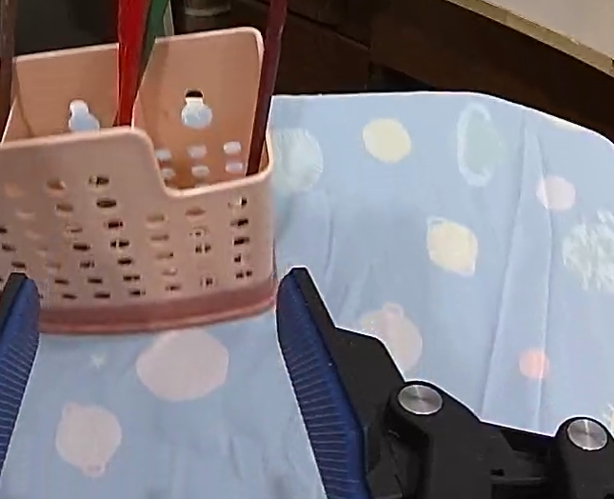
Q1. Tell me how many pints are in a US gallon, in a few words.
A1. Eight pints

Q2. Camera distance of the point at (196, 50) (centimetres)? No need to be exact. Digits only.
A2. 26

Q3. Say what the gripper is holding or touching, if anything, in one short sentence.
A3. The gripper's jaws are open and don't appear to be holding anything.

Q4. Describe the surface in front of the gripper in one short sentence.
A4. It is a surface covered with a light blue cloth with pale pink, cream and white spots.

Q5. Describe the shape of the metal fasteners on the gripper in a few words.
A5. Round, like discs

